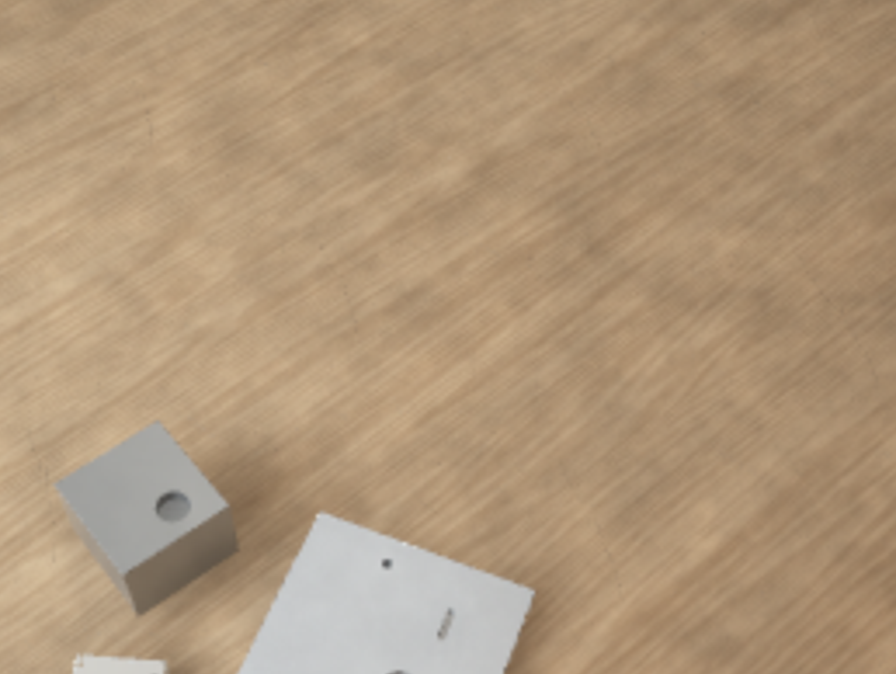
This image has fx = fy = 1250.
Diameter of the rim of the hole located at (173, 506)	0.021m
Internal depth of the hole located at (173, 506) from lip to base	0.009m
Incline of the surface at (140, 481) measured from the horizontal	1°
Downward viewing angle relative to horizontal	52°
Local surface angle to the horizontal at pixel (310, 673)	0°
